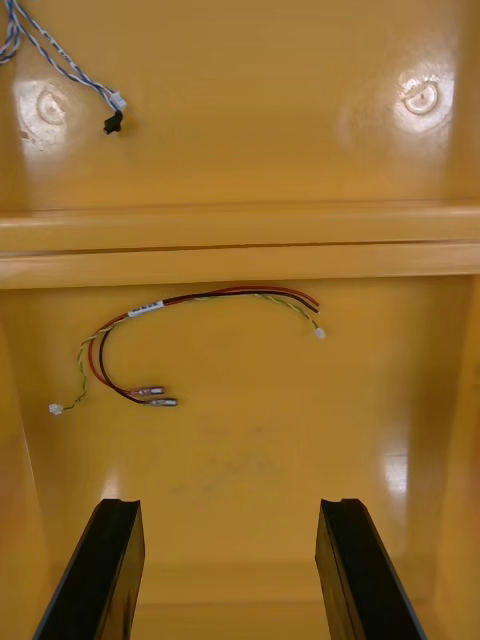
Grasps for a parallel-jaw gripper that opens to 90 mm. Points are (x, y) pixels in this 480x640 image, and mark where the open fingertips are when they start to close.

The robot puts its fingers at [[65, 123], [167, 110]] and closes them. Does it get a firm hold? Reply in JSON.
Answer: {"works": true}

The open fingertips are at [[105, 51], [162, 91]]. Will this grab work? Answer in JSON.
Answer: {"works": false, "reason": "misses"}

